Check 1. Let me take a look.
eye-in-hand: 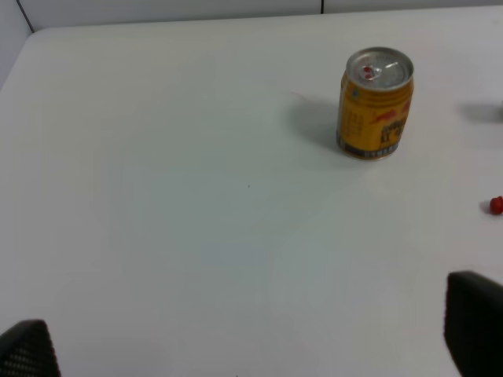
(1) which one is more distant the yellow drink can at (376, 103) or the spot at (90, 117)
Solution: spot at (90, 117)
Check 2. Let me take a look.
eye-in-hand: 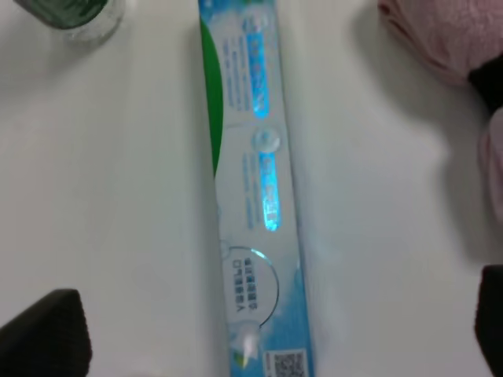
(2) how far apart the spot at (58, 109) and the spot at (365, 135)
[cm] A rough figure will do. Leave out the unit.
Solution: 21
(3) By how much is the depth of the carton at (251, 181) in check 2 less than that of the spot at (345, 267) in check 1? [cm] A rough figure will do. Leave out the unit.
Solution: 14
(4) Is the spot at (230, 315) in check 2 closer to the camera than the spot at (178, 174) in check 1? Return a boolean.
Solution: true
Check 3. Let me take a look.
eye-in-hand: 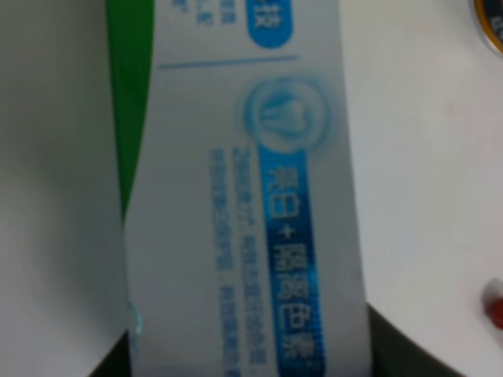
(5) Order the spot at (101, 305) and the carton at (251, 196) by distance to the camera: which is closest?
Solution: carton at (251, 196)
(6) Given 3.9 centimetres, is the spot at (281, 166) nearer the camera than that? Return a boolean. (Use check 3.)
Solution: false
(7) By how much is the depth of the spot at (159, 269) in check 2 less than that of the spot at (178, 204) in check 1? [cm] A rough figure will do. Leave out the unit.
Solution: 15
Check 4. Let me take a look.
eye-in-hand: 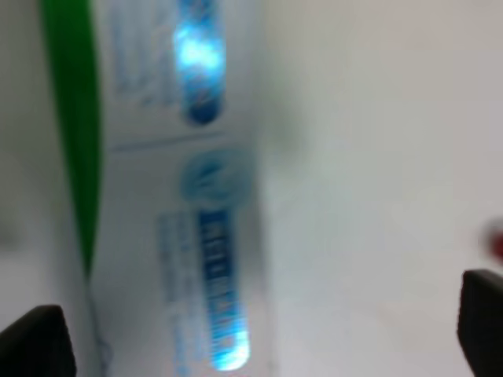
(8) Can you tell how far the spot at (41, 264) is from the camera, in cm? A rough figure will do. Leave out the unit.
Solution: 13
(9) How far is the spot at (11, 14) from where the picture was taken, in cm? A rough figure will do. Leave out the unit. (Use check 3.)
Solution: 13
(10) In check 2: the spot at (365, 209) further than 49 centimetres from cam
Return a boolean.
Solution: false
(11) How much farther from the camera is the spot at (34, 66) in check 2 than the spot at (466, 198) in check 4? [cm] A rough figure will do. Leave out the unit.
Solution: 18
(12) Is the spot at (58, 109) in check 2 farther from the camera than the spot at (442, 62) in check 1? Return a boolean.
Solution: false
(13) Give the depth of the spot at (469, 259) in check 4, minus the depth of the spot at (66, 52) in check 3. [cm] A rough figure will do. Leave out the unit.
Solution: 4
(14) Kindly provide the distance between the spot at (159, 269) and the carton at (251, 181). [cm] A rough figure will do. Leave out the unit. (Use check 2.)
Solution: 9
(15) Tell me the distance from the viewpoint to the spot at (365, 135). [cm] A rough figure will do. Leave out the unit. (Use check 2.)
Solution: 30
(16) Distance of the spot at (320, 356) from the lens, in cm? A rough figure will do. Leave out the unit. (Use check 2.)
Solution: 29
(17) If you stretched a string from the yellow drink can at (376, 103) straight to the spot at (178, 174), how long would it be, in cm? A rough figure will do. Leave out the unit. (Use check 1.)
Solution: 21
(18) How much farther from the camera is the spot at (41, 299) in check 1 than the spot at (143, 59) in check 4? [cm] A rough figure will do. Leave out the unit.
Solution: 27
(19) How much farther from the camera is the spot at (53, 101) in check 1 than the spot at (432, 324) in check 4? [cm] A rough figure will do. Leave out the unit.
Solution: 39
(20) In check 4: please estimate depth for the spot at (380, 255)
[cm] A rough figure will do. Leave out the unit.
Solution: 17
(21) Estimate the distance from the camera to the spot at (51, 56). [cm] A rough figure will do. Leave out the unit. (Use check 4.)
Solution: 12
